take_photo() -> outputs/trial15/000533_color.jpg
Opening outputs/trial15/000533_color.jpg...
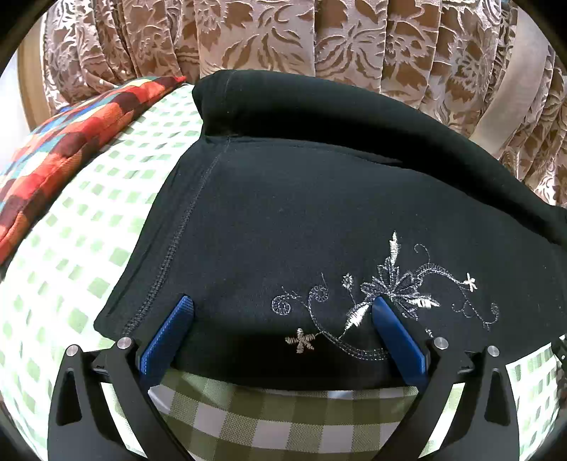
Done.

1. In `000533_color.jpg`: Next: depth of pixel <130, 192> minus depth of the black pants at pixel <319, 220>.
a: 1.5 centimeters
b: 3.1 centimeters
b
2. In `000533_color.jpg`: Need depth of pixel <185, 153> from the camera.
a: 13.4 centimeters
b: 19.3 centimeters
b
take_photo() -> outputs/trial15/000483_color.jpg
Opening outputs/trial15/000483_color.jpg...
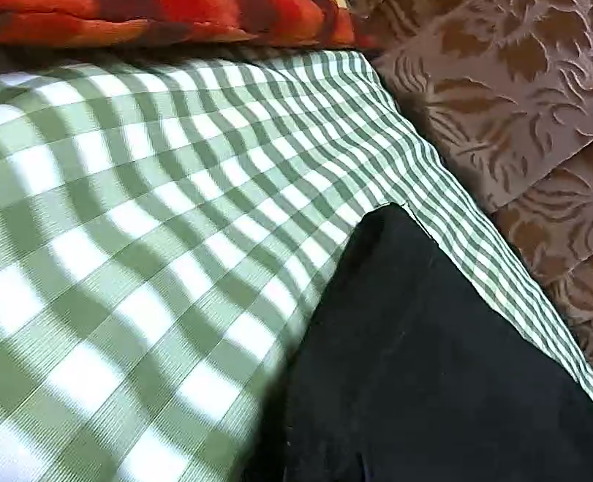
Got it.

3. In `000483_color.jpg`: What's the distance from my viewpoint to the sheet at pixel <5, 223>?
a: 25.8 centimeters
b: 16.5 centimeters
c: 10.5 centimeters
c
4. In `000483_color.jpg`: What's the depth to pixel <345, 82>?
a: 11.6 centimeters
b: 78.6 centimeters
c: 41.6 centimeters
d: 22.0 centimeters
c
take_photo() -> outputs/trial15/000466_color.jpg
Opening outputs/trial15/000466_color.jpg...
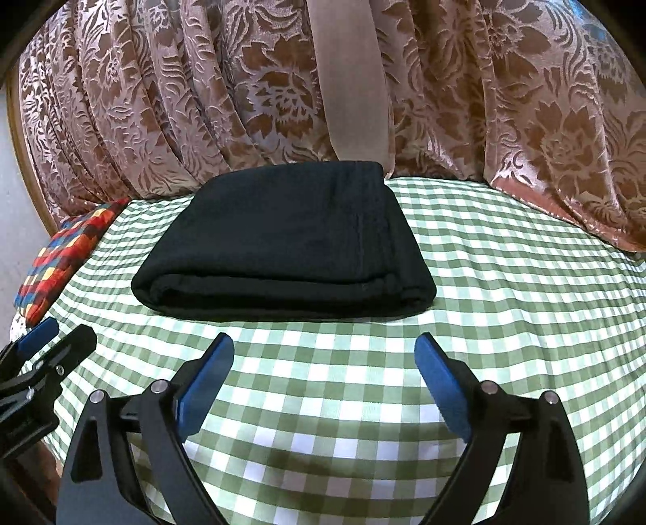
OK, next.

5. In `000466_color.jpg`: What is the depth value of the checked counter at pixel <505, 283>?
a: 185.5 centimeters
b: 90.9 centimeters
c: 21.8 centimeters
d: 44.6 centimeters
c
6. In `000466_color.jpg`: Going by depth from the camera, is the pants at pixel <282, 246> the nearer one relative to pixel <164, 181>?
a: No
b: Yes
b
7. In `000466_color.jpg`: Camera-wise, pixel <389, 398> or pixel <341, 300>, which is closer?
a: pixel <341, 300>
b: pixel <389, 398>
b
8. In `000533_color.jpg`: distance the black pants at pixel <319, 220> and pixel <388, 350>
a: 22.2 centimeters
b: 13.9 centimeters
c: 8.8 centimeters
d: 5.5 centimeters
c
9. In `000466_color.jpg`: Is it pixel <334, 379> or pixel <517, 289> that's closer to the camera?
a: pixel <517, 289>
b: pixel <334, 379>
b
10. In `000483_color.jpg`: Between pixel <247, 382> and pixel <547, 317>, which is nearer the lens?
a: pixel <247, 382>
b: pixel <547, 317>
a
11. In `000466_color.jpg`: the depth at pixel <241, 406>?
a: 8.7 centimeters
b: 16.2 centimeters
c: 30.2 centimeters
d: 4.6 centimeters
b
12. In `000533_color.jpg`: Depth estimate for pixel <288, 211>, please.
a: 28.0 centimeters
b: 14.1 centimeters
b
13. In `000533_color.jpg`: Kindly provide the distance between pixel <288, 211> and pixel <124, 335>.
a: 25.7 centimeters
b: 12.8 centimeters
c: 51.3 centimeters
b
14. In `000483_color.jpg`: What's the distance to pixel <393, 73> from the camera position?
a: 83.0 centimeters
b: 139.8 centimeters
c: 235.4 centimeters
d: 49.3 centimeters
d
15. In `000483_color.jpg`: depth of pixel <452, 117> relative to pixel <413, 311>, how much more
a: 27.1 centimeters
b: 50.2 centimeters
a
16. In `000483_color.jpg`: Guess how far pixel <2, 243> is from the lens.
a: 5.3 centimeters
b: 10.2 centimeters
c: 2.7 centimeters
b
